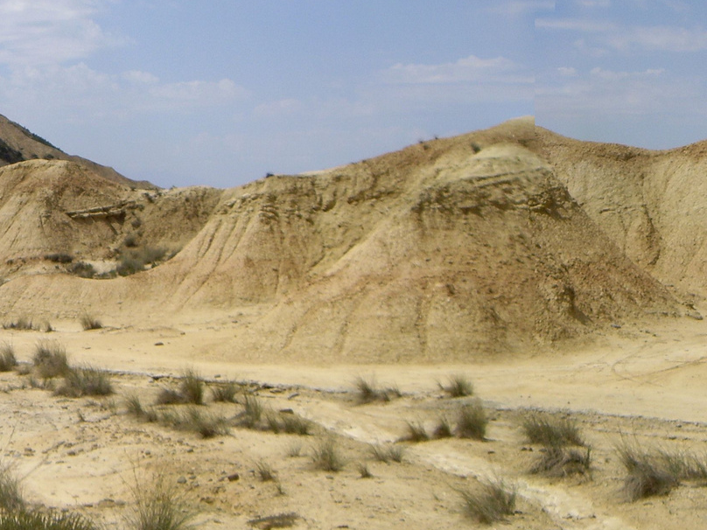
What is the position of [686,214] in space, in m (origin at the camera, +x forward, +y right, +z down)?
(41.25, 12.11, -1.85)

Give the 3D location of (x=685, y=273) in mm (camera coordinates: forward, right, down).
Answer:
(39701, 11586, 262)

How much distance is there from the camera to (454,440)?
16.7 meters

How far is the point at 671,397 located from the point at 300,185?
913 inches

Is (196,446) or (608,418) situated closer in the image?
(196,446)

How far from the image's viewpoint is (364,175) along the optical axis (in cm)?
4296

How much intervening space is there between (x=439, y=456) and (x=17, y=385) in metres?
9.20

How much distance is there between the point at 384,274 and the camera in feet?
94.2

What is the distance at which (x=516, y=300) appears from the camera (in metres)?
27.1

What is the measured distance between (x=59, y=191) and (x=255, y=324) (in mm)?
32404

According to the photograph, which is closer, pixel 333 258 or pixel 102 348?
pixel 102 348

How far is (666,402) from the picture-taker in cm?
2037

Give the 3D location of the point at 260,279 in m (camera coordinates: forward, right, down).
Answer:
(38.29, -3.13, 0.46)

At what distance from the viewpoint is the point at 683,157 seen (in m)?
43.1

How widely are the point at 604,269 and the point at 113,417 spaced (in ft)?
54.9

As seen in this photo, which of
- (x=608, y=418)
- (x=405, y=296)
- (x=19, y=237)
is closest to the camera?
(x=608, y=418)

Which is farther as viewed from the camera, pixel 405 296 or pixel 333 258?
pixel 333 258

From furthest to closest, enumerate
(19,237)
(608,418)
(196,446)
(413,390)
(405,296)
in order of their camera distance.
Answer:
(19,237)
(405,296)
(413,390)
(608,418)
(196,446)

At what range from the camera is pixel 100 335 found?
34.4 meters

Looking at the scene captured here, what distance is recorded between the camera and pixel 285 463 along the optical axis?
14.2 m

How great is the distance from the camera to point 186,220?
55630mm

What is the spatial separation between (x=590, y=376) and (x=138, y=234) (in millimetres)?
35526

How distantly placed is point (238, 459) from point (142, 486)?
6.34 feet
